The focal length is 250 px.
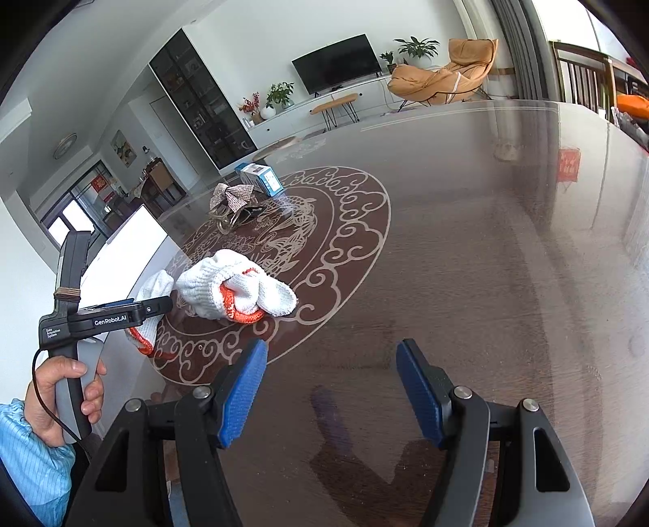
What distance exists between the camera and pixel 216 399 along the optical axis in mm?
72

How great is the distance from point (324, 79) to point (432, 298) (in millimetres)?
2973

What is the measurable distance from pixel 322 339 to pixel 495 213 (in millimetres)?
159

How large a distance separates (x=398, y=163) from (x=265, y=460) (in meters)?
0.303

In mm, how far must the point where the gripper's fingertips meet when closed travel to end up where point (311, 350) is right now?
26

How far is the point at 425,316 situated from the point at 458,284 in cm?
3.0

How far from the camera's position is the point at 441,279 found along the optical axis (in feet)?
0.472

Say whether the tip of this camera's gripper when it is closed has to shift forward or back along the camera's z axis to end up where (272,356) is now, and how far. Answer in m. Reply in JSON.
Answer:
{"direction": "forward", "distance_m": 0.030}

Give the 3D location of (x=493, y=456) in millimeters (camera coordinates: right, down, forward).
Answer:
(73, 79, 71)

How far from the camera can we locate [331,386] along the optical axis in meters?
0.130

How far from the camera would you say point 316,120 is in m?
2.391

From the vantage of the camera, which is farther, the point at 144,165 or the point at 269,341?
the point at 144,165

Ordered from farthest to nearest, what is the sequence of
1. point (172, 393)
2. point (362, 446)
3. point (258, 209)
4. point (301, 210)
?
point (258, 209) → point (301, 210) → point (172, 393) → point (362, 446)

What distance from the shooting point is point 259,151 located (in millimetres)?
2841

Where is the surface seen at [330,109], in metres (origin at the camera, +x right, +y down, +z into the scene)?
(0.023, -1.805, 2.230)

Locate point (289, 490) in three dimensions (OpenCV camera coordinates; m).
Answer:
(-0.020, 0.112, 0.095)

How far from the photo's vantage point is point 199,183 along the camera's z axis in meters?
3.759

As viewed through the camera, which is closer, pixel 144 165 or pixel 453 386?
pixel 453 386

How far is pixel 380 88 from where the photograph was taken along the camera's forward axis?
1952 millimetres

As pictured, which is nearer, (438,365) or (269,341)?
(438,365)

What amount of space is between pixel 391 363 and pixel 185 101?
3957 mm

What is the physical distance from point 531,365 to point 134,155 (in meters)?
5.603

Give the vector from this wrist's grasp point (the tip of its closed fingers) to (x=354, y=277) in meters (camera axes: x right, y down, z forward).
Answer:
(0.017, -0.037, 0.046)

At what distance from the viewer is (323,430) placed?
114 mm

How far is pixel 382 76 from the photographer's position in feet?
6.411

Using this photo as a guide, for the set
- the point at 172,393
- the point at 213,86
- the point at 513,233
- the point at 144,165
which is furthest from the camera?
the point at 144,165

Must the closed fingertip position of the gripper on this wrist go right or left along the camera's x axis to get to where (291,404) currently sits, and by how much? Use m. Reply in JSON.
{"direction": "left", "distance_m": 0.022}
